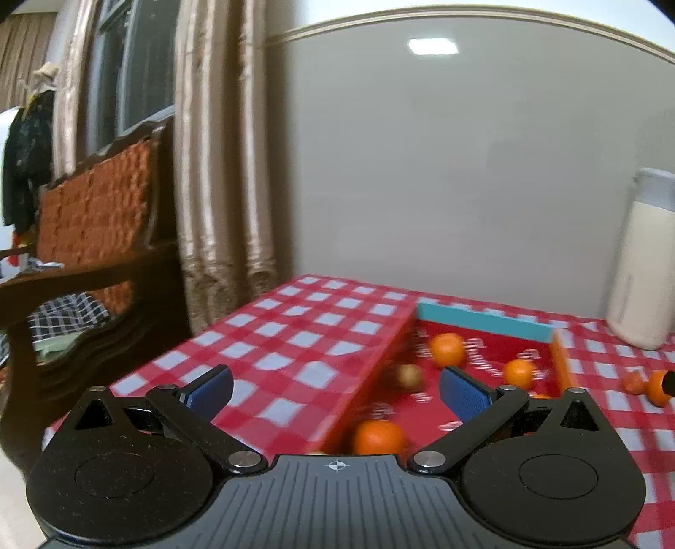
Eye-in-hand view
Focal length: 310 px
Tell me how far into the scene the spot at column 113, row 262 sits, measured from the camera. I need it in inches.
roughly 20.9 in
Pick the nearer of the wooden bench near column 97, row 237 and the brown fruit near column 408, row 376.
the brown fruit
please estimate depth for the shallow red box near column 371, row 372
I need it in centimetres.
roughly 23.4 cm
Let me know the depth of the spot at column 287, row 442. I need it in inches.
roughly 8.9 in
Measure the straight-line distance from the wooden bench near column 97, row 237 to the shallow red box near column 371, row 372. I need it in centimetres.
roughly 95.9 cm
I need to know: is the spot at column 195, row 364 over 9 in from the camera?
yes
